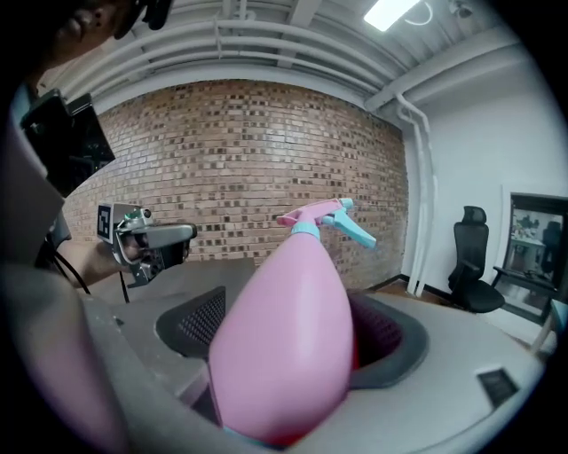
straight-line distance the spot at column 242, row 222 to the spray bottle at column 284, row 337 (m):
1.047
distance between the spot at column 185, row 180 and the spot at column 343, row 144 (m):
1.485
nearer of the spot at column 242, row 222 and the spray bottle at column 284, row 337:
spray bottle at column 284, row 337
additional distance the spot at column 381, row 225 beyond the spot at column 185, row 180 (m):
0.559
